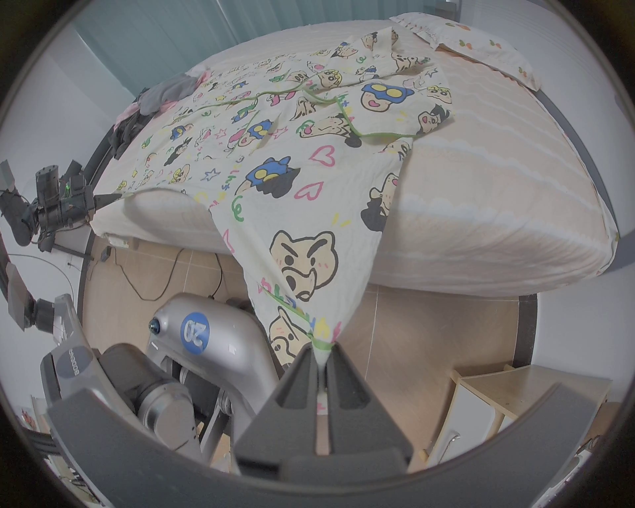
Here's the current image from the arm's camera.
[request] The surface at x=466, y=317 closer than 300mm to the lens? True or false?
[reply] False
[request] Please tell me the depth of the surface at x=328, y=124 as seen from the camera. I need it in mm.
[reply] 146mm
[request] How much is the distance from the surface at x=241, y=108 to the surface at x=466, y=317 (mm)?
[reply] 786mm
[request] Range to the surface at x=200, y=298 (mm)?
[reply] 375mm
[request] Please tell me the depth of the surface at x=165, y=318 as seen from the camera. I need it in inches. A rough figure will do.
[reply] 13in
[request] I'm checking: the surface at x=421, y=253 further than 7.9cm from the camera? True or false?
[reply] True
